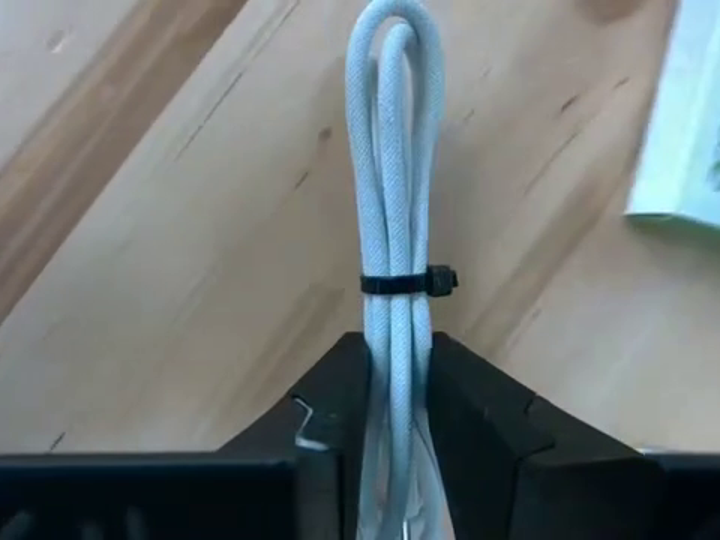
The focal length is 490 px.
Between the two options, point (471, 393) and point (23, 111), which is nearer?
point (471, 393)

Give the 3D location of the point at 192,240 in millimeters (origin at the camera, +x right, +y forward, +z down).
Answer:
(-37, 108, -6)

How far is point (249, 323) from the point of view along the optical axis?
0.369 ft

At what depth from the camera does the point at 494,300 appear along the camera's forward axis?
0.124 m

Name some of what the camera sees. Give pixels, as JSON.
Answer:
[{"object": "black zip tie", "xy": [411, 282]}]

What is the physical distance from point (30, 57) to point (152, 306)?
0.186ft

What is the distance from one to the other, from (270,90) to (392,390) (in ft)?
0.231

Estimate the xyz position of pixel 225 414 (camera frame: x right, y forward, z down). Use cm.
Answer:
(-3.1, 11.3, 3.4)

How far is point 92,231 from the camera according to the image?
10.4cm

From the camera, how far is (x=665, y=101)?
0.396 feet

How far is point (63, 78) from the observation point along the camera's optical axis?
0.331ft

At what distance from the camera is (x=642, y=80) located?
12.7cm

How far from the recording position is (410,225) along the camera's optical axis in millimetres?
101

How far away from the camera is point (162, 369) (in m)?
0.110

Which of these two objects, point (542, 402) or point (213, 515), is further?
point (542, 402)

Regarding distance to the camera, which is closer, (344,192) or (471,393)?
(471,393)

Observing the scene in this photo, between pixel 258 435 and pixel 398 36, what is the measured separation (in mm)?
78

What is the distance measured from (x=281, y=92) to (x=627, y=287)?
0.338 ft
